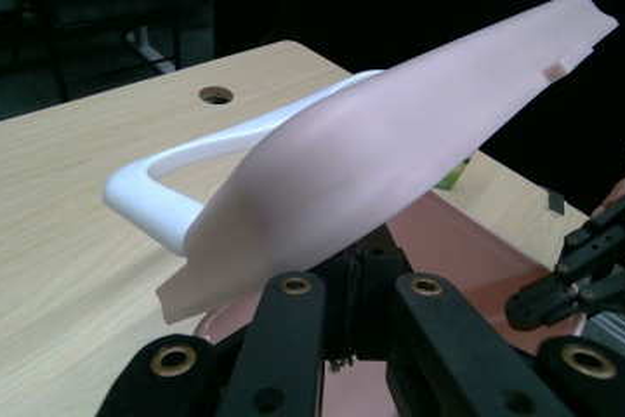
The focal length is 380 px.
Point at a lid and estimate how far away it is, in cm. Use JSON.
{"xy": [391, 148], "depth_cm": 7.8}
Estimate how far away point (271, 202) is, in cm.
8.0
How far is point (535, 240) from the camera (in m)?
0.466
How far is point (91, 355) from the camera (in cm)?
28.7
